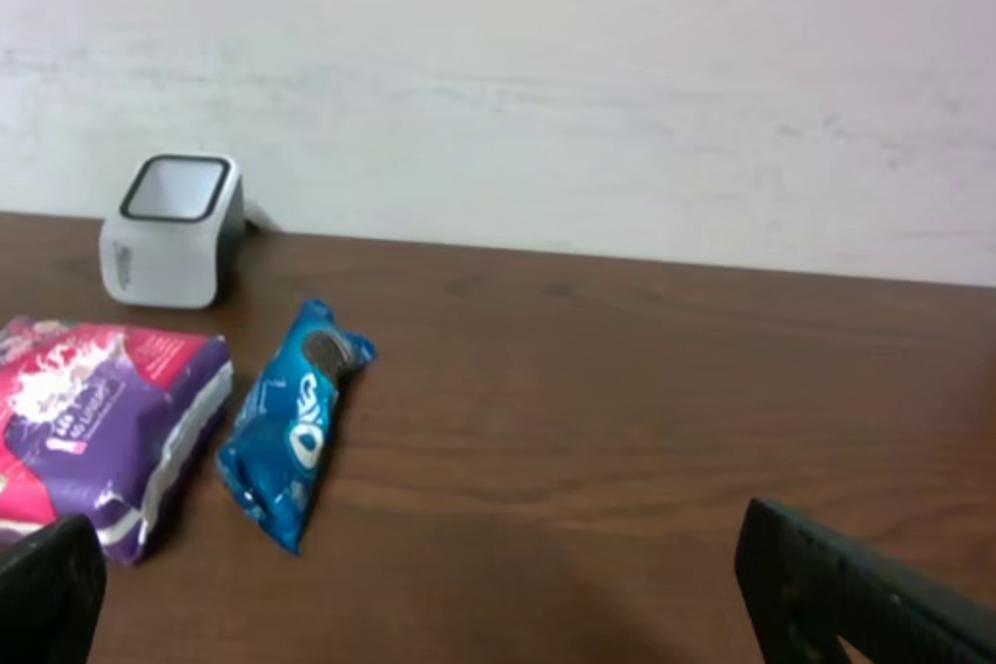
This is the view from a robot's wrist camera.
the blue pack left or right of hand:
left
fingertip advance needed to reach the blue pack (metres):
0.17
